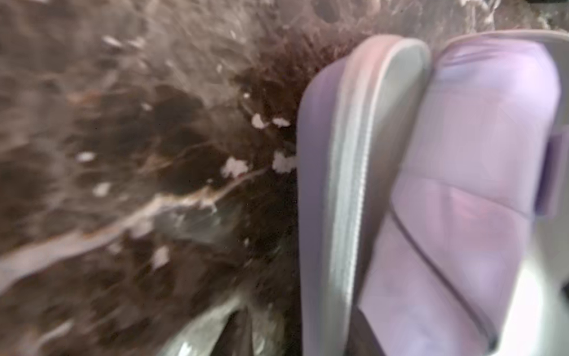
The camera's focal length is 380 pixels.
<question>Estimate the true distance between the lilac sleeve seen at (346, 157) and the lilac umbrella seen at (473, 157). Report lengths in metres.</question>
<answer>I get 0.059 m.</answer>
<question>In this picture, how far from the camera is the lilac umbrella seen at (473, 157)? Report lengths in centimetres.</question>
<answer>About 11.8 cm.</answer>
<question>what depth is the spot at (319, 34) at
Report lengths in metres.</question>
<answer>The depth is 0.115 m.</answer>
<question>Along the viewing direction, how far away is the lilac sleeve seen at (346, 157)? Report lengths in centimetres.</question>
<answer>Close to 8.1 cm.</answer>
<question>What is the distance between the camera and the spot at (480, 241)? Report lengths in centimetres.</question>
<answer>Roughly 11.8 cm from the viewpoint.</answer>
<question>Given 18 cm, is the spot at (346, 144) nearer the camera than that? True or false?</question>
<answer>true</answer>
